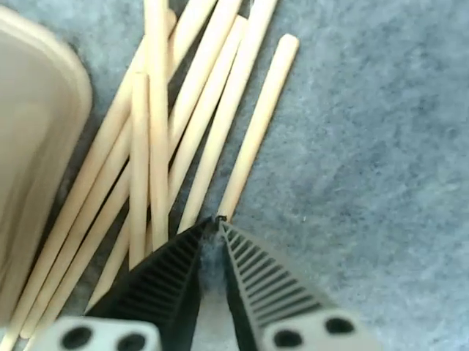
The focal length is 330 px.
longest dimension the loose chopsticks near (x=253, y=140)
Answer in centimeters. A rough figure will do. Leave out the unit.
7
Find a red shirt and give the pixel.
not found
